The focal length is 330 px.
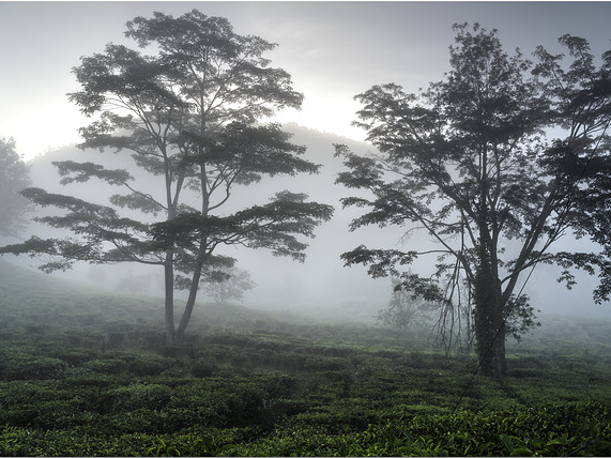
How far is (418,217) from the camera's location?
14.2 metres

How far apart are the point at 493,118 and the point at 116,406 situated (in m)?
15.7

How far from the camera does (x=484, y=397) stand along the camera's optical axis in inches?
345

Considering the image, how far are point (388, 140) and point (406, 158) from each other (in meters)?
1.90

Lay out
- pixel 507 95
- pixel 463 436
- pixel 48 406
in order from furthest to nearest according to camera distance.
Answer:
pixel 507 95 → pixel 48 406 → pixel 463 436

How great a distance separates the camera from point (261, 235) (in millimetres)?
16636

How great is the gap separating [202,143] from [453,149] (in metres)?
10.6

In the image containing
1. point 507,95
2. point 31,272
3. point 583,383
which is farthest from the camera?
point 31,272

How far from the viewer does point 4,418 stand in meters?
6.30

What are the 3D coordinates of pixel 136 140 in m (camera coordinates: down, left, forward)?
(-4.84, 9.25, 18.20)

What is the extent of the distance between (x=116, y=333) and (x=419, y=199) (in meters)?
16.8

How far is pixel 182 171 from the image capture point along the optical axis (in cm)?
1817

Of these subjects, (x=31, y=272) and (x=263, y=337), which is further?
(x=31, y=272)

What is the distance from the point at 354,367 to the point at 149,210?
1588cm

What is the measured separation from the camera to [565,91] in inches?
526

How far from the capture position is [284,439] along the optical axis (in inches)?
223

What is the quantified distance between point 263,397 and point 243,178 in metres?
12.5

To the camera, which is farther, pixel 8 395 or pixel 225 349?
pixel 225 349

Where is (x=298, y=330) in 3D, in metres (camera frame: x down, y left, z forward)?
(8.21, 0.60, 26.84)

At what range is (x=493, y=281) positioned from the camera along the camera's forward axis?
13.2 metres

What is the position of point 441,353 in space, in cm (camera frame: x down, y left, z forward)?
(647, -706, 1708)

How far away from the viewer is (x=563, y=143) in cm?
1144

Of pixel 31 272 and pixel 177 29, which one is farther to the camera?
pixel 31 272
